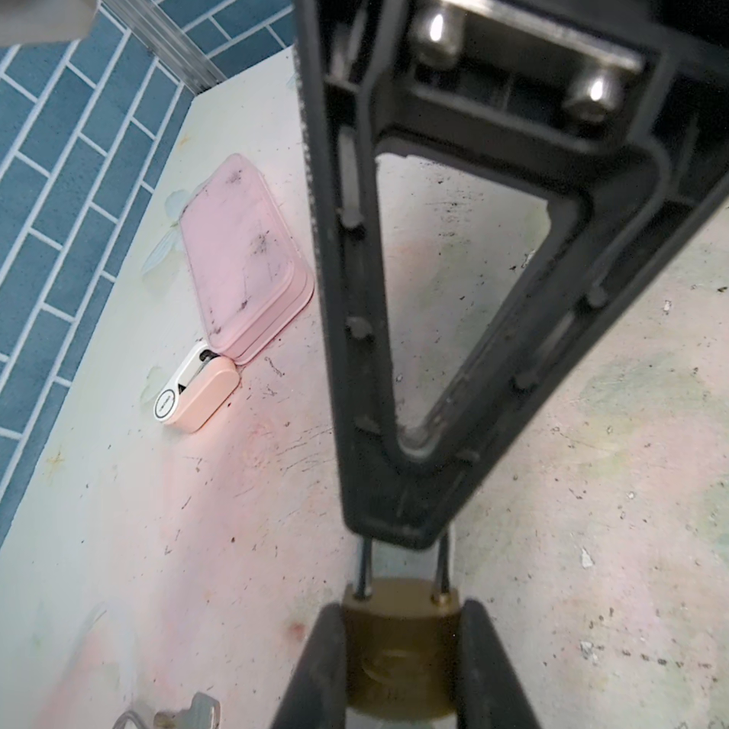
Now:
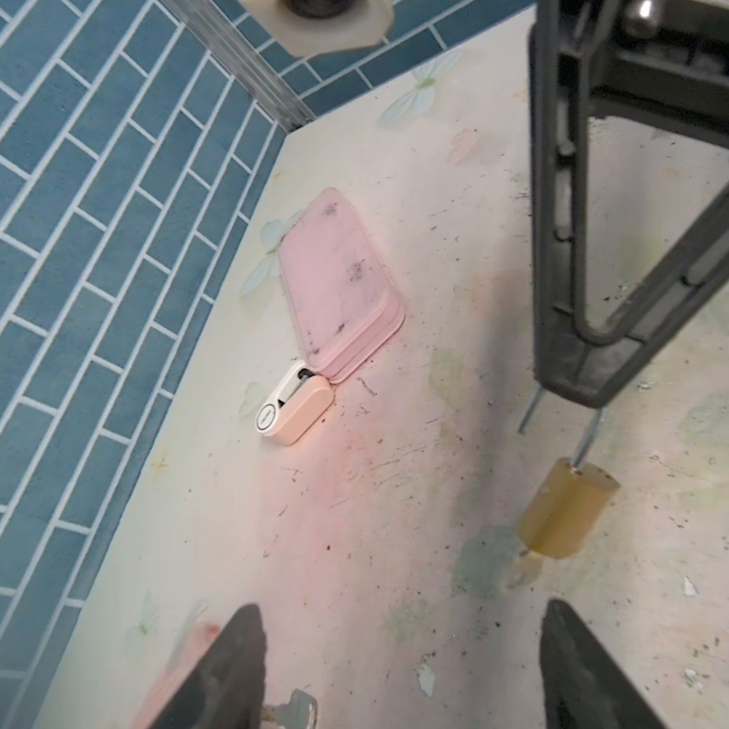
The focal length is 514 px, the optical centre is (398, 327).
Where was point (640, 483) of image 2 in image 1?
[541, 456]
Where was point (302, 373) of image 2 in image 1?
[204, 355]
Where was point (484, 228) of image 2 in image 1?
[395, 197]
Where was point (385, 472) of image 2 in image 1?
[291, 457]
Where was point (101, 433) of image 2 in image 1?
out of view
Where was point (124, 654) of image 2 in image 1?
[14, 668]
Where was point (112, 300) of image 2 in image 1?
out of view
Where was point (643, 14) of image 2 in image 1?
moved
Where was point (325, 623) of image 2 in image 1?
[228, 620]
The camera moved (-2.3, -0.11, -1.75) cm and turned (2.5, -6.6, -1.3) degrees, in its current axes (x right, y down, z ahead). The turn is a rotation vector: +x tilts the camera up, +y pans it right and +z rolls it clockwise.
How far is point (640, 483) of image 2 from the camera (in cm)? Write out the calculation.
Same point in image 1: (541, 456)
Lens distortion: small, but non-square pixels can throw off triangulation
Depth ≈ 25.0 cm
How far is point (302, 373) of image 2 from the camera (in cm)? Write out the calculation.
Same point in image 1: (204, 355)
Lens distortion: small
With the camera's turn undone = (204, 355) rotated by (-2.5, 6.6, 1.3) degrees = (268, 373)
Shift in x = 268 - 302 = -34 px
Pixels from centre = 268 - 398 = -130 px
Depth = (focal length * move right - pixels from centre * move ahead) / shift = (514 * (-2.3) - (-130) * (-1.75)) / (-34) = (-1182.2 - 227.5) / (-34) = -1409.7 / (-34) = 41.5 cm
